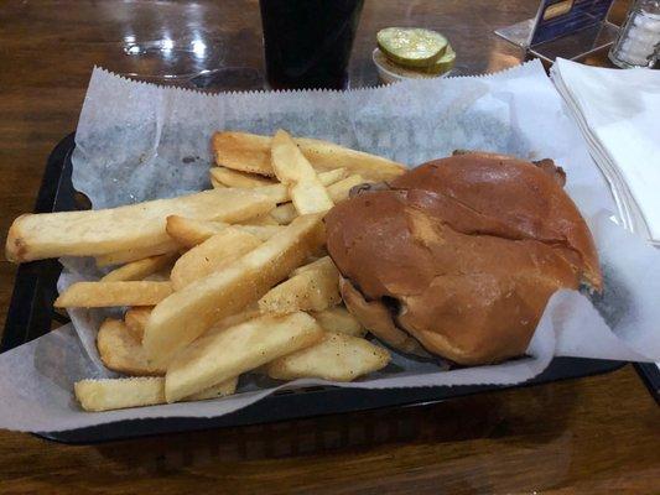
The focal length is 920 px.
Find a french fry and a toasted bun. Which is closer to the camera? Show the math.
French fry: at (123, 225), depth ~ 40.8 cm
Toasted bun: at (464, 253), depth ~ 36.9 cm
Compare the depths: 36.9 < 40.8
Answer: toasted bun
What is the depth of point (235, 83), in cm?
59.5
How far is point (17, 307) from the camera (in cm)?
39.8
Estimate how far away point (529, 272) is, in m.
0.368
